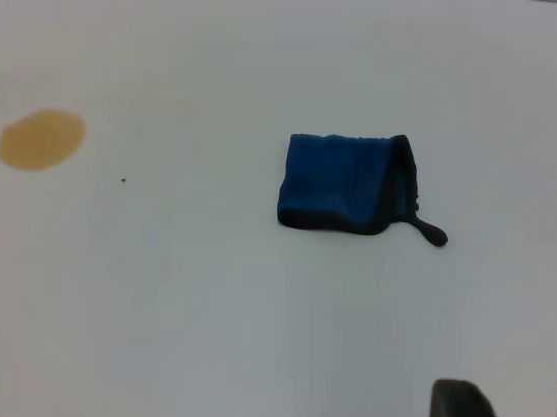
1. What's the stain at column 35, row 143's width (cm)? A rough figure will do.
9 centimeters
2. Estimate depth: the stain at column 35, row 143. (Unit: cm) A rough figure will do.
61 centimeters
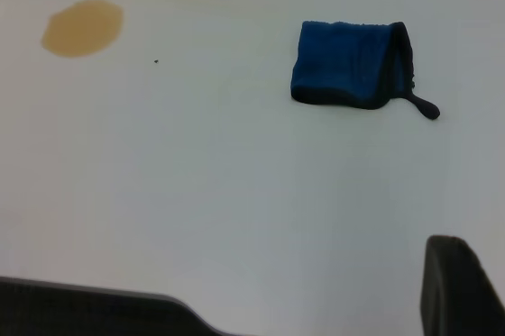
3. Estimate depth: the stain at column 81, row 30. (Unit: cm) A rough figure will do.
61 centimeters
